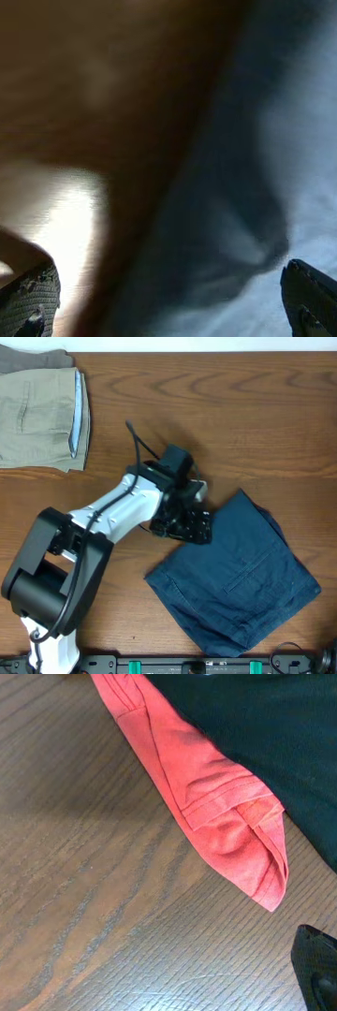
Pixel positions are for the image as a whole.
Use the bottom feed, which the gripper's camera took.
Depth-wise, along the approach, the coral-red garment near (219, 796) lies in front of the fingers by 13.7 centimetres.
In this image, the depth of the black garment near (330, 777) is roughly 22.2 centimetres.
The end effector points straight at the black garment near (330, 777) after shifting 13.9 centimetres right and 2.2 centimetres up.
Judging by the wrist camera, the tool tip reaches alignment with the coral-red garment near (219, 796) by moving up.
